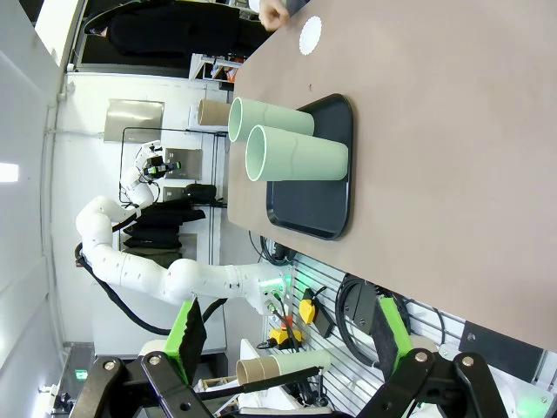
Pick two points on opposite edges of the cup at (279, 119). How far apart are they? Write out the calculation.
Actual span ≈ 17.1 cm
Edge pixels: (228, 119), (312, 119)
Span in pixels = 312 − 228 = 84 px
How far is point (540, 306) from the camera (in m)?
0.224
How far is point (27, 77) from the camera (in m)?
2.179
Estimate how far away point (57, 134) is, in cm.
337.0
